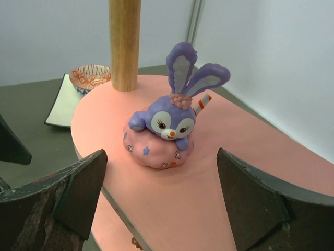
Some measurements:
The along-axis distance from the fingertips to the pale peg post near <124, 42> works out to 109 millimeters.
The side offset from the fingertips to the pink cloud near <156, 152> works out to 3 millimeters left.
